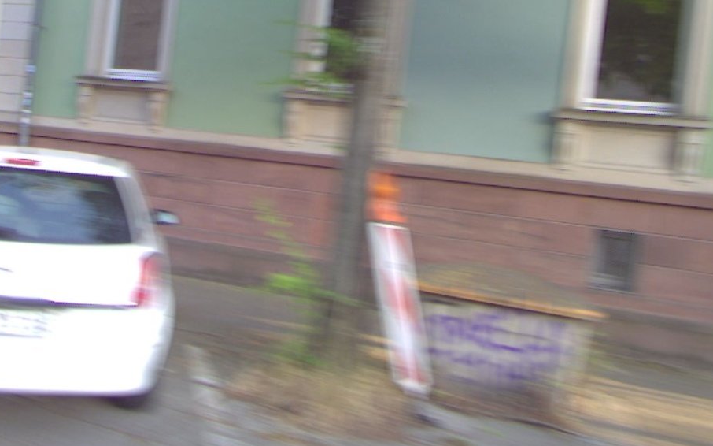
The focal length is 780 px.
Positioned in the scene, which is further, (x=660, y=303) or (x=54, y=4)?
(x=54, y=4)

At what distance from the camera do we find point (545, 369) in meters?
5.78

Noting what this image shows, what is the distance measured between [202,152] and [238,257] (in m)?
1.49

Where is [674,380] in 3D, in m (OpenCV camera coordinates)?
(3.03, 1.45, 8.16)

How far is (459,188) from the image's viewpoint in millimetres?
9611

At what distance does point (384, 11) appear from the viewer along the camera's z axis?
543 cm

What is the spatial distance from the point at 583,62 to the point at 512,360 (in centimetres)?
470

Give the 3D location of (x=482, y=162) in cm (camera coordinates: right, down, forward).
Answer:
(148, -70, 962)

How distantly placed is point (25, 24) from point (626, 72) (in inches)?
441

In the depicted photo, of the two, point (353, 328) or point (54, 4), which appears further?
point (54, 4)

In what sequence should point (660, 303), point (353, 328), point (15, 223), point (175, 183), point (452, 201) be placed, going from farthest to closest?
1. point (175, 183)
2. point (452, 201)
3. point (660, 303)
4. point (353, 328)
5. point (15, 223)

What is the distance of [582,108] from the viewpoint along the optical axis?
376 inches

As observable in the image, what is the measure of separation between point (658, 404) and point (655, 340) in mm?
2042

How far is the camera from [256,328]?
301 inches

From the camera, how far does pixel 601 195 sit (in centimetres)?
917

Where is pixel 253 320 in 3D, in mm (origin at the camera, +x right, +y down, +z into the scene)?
(-1094, 982, 8138)

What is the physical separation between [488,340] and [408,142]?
4441 mm

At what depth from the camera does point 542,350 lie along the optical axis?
18.8 ft

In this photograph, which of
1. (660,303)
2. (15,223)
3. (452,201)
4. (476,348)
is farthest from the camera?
(452,201)

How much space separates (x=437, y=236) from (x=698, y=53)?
3394 millimetres

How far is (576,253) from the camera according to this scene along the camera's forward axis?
30.5ft

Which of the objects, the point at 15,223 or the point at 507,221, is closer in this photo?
the point at 15,223

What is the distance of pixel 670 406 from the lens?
696cm
